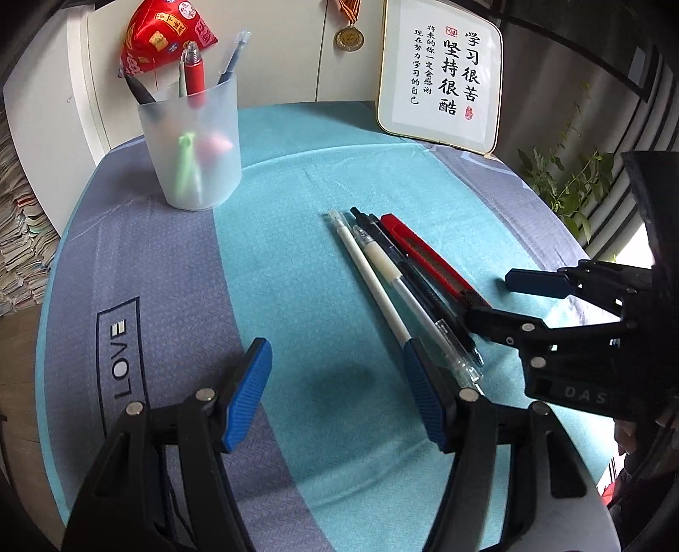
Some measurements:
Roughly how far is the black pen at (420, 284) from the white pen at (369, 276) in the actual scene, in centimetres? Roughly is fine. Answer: about 3 centimetres
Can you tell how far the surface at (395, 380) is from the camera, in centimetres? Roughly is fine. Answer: about 13 centimetres
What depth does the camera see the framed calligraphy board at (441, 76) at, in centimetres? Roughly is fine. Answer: about 25 centimetres
